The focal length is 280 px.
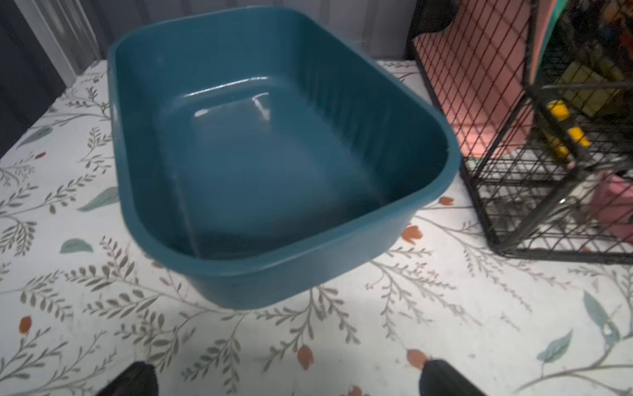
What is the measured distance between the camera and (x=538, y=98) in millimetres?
161

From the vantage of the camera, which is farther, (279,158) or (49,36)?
(49,36)

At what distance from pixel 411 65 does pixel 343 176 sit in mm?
201

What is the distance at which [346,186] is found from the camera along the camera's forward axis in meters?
0.21

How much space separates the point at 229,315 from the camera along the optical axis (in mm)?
147

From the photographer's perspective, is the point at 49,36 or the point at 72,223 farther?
the point at 49,36

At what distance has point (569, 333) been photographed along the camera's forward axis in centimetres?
15.9

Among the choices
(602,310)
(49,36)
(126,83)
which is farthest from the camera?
(49,36)

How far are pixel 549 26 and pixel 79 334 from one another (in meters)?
0.30

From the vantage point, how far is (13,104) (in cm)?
27.1

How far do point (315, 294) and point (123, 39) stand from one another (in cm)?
23.0

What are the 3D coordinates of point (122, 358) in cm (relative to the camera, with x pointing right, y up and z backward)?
(-9.9, -7.6, -12.8)

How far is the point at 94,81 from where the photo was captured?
296mm

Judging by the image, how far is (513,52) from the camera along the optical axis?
0.20m

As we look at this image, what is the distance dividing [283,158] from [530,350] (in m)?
0.19

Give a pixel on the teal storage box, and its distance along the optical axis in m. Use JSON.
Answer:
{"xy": [267, 161], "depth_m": 0.227}

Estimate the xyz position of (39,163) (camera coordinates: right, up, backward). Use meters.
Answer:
(-0.232, 0.028, -0.210)

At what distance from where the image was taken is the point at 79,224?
0.18 metres
